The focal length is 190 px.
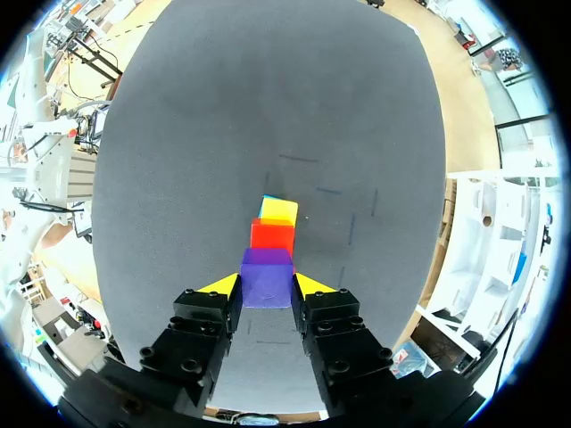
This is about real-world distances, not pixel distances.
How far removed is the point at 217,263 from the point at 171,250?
0.242 feet

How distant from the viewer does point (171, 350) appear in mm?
45

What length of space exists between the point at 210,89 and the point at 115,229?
281mm

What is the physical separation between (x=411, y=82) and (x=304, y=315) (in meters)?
0.431

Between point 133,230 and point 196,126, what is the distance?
0.193 meters

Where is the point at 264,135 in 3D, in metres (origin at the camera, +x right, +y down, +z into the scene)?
(-0.012, -0.098, 0.240)

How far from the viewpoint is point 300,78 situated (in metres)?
0.234

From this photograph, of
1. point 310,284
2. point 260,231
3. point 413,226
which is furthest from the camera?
point 413,226

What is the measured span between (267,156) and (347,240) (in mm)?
163

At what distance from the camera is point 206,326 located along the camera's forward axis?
6.2 centimetres

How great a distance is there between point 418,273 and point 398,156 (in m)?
0.224

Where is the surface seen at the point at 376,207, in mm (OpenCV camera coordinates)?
(155, -1, 254)

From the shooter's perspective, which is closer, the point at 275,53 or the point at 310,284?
the point at 310,284

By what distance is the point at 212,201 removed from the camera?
0.244 m

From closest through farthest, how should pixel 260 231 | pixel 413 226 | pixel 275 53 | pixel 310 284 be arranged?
pixel 310 284 → pixel 260 231 → pixel 275 53 → pixel 413 226

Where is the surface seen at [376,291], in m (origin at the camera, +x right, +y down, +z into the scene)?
(0.174, 0.142, 0.265)

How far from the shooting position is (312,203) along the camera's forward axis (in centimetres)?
25.0

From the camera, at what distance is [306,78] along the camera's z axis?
234 millimetres

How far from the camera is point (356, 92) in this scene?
23.8 cm

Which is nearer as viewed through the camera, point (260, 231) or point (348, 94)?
point (260, 231)

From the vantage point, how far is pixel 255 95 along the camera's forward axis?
0.235m

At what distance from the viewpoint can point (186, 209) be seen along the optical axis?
24.4 cm

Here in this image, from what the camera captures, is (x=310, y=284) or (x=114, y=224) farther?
(x=114, y=224)
